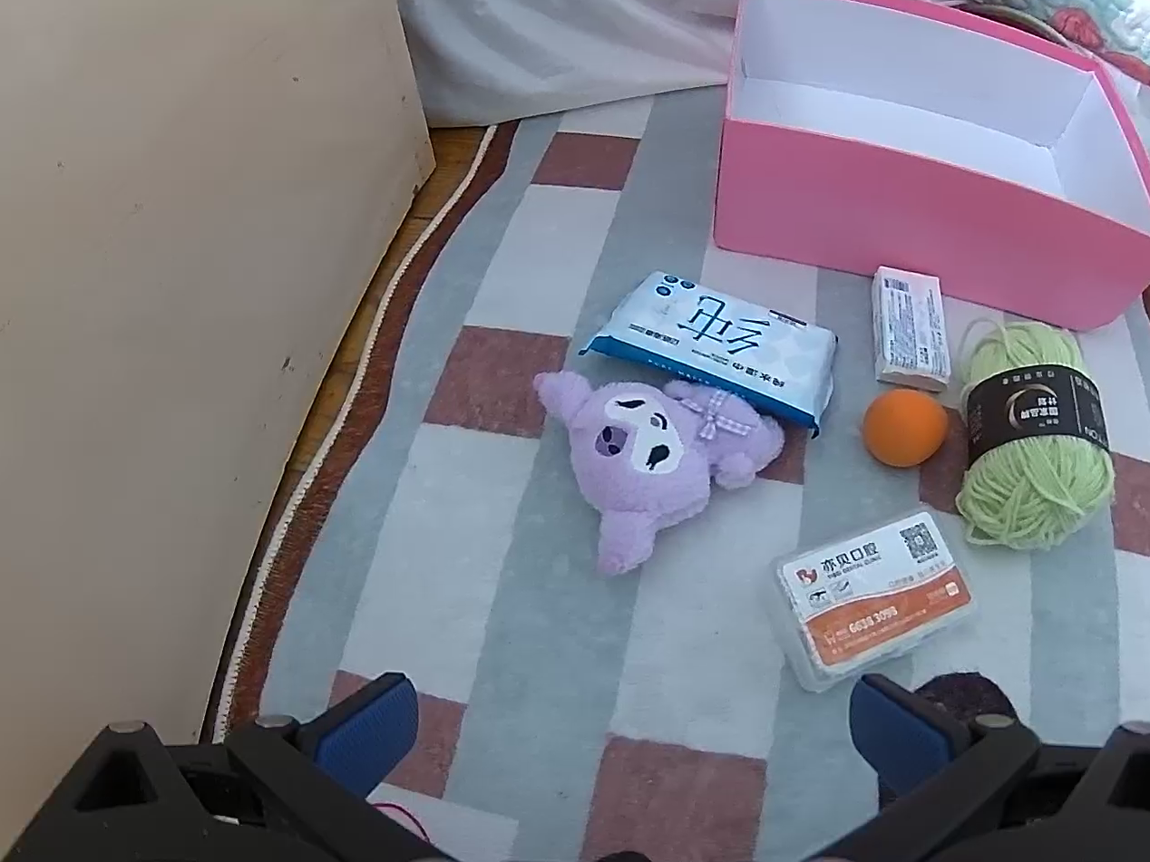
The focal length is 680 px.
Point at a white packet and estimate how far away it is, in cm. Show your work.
Location: (723, 341)
Edge pixels: (617, 307), (832, 384)
Size in pixels = √((832 − 617)² + (384 − 307)²) = 228 px
Actual size ≈ 11.9 cm
Distance = focal length × actual size ÷ size in pixels = 680 × 11.9 ÷ 228 = 35.5 cm
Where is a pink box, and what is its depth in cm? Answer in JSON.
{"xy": [904, 132], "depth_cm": 43.4}
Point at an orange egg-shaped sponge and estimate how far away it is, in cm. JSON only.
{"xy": [904, 427], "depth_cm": 31.1}
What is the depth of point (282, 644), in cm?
29.9
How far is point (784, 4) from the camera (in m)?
0.378
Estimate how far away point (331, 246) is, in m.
0.339
